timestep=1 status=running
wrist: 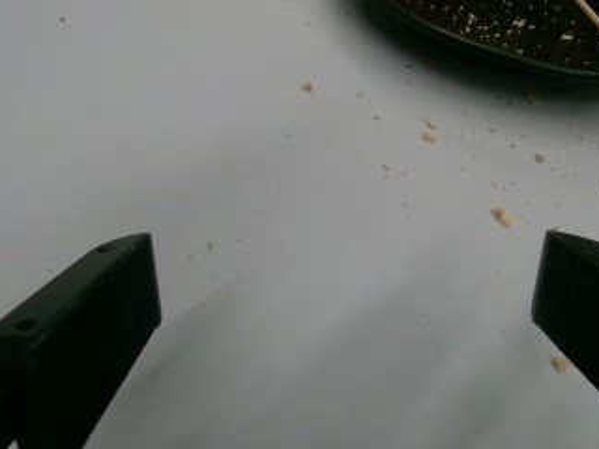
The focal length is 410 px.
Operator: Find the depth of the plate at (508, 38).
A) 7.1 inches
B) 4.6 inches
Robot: A)
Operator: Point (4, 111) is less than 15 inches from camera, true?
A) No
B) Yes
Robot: B)
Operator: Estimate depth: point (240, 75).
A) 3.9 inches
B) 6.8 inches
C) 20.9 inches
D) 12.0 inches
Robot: B)
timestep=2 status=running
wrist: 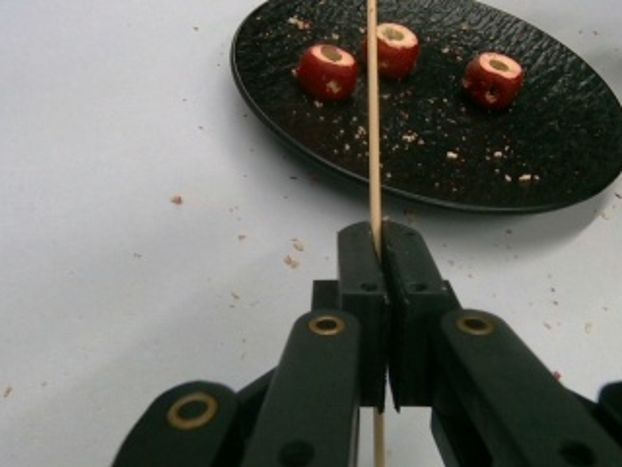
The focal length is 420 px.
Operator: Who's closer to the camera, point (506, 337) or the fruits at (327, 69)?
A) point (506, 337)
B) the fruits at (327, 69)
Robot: A)
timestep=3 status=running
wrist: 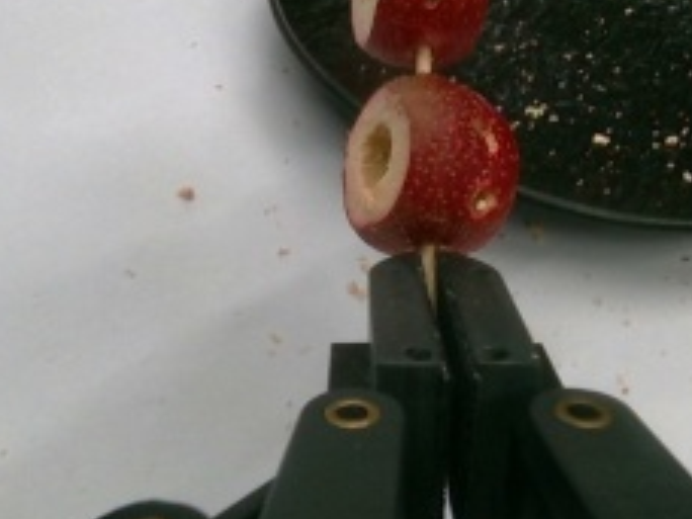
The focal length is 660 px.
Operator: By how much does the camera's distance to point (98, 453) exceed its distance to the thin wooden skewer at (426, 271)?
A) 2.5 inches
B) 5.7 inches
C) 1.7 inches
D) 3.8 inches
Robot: C)
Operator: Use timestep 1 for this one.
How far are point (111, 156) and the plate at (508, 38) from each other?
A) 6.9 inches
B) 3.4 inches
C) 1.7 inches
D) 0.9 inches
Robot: A)
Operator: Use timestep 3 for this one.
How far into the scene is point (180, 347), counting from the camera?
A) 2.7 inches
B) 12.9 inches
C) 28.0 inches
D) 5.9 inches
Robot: D)
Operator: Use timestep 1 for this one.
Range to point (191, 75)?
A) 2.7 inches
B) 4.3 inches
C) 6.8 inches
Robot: C)
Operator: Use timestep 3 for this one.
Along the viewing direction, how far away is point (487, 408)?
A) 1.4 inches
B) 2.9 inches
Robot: B)
